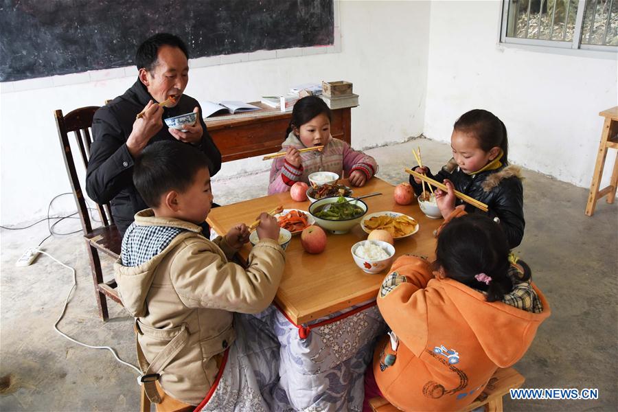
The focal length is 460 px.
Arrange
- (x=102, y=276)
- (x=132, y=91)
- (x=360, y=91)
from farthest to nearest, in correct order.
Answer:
(x=360, y=91)
(x=102, y=276)
(x=132, y=91)

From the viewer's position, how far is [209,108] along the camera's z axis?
294 cm

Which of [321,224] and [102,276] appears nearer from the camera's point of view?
[321,224]

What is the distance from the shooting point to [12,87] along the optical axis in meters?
3.27

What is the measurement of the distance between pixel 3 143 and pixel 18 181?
0.31 metres

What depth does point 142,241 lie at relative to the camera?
126cm

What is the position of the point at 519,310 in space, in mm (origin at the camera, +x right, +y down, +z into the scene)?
(511, 254, 1122)

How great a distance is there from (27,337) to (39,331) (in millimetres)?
59

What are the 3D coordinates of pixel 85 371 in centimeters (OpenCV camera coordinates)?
(-102, 76, 212)

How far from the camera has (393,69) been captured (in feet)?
15.8

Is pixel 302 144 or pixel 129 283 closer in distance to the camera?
pixel 129 283

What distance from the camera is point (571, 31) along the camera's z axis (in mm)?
3664

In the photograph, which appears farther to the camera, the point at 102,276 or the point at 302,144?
the point at 102,276

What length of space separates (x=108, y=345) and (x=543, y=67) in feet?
12.5

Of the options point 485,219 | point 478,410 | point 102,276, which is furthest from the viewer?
point 102,276

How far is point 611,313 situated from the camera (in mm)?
2316

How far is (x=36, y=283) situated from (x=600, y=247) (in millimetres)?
3501

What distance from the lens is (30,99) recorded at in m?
3.36

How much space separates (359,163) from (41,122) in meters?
2.64

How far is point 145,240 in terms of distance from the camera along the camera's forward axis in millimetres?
1258

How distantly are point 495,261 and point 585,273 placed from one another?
1912 mm

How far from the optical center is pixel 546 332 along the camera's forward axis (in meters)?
2.22

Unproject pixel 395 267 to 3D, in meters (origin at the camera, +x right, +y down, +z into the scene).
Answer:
(0.25, 0.18, 1.33)
